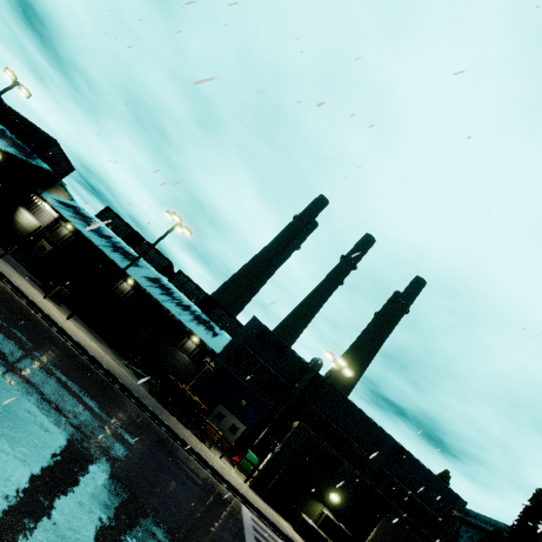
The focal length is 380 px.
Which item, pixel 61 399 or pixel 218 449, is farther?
pixel 218 449

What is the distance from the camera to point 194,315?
39.4 m

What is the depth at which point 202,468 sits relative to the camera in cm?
1829

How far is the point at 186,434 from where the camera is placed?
2178 centimetres

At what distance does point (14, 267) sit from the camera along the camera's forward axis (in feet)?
98.7

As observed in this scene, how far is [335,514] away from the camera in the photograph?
22607 mm

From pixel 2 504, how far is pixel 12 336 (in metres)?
9.24

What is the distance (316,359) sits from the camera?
33146 millimetres

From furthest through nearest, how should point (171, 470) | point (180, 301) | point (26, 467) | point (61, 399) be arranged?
point (180, 301), point (171, 470), point (61, 399), point (26, 467)

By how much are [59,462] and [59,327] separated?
14.9 m

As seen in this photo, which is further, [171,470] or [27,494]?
[171,470]

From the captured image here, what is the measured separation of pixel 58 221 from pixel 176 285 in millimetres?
14215

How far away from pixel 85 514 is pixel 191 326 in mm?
29624

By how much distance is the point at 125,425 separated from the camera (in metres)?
14.2

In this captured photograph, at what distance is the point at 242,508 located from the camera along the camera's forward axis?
56.4 ft

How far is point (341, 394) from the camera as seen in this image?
32884mm

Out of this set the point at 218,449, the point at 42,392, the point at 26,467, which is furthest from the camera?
the point at 218,449

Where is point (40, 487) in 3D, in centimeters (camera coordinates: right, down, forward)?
(-373, 357, 629)

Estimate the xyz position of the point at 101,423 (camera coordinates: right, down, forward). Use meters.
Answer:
(-5.24, 4.86, 12.02)

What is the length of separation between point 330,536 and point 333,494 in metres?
2.31

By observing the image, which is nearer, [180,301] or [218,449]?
[218,449]

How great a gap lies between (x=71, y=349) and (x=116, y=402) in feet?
14.6

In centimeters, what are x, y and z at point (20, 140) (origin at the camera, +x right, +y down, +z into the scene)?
(-2442, -1259, 4022)
